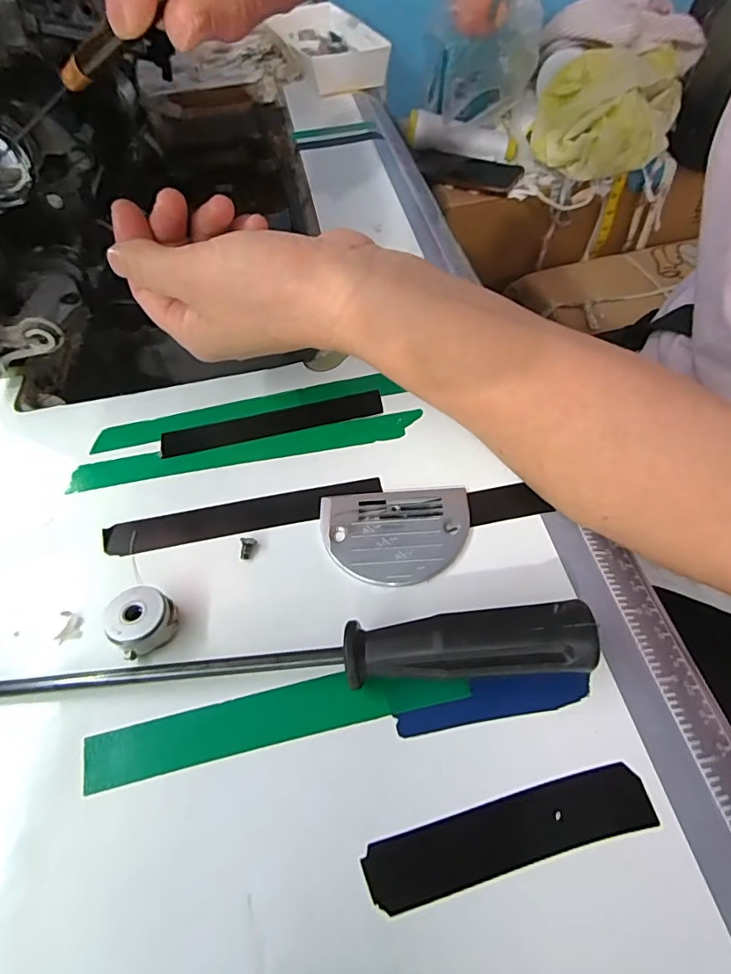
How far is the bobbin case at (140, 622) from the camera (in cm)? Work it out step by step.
Endpoints: (109, 641), (174, 603)
Physical size: about 2.8 cm
Size in the image = sqrt((174 - 109)^2 + (641 - 603)^2) = 75 px
Focal length: about 510 px
Distance = focal length * physical size / size in the image = 510 * 2.8 / 75 = 19.0 cm
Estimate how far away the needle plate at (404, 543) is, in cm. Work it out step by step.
Endpoints: (323, 543), (469, 534)
Physical size: about 6.2 cm
Size in the image = sqrt((469 - 323)^2 + (543 - 534)^2) = 146 px
Distance = focal length * physical size / size in the image = 510 * 6.2 / 146 = 21.7 cm
